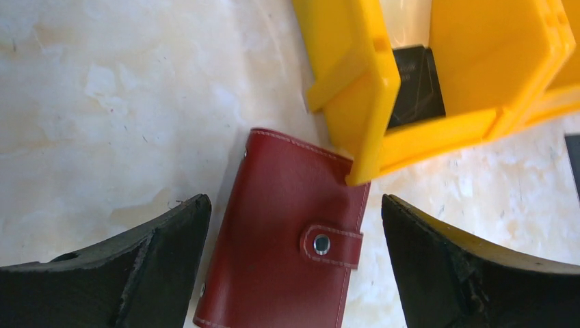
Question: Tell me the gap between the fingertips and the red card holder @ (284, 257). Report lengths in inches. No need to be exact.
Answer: 1

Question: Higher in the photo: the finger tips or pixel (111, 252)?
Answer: the finger tips

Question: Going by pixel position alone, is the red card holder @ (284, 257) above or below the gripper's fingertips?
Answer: below

